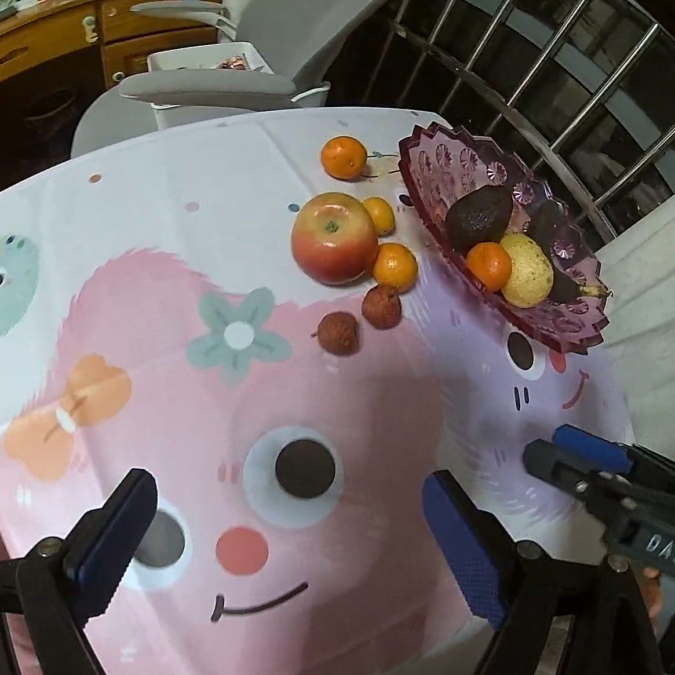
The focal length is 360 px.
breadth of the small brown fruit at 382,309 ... 30 mm
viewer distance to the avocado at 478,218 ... 265 mm
